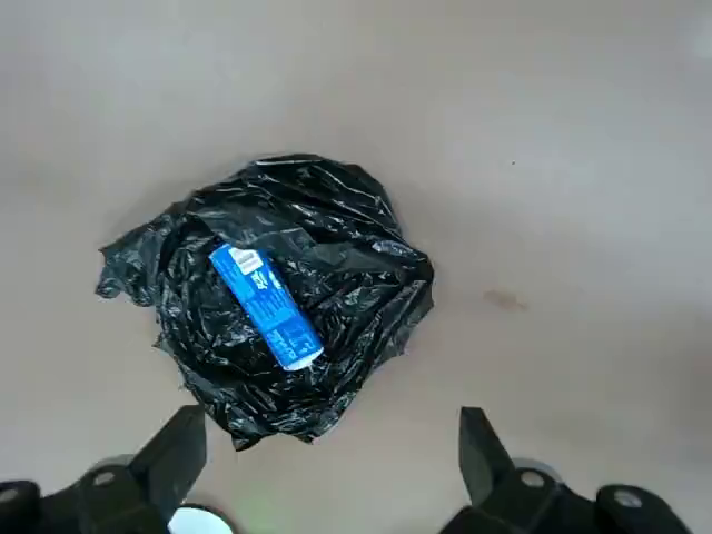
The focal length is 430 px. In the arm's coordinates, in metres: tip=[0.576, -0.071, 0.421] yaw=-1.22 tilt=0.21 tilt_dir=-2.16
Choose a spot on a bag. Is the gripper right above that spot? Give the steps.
Bag: pixel (335, 335)
Spot straight below the gripper: (318, 246)
Gap right in the picture ≈ 0.020 m
Gap up in the picture ≈ -0.164 m
Picture right, in the arm's axes = (cos(yaw), sin(yaw)) = (cos(-1.22), sin(-1.22)) = (0.344, -0.939)
Picture up, in the arm's axes = (-sin(yaw), cos(yaw)) = (0.939, 0.344)
Move = gap right × picture right + gap up × picture up = 0.020 × (0.344, -0.939) + (-0.164) × (0.939, 0.344) = (-0.147, -0.075) m
Goal = tip + move = (0.576, -0.071) + (-0.147, -0.075) = (0.429, -0.146) m
Distance to move = √((-0.147)² + (-0.075)²) = 0.165 m
Lined up (within 0.02 m)? 0.165 ≥ 0.02, so no
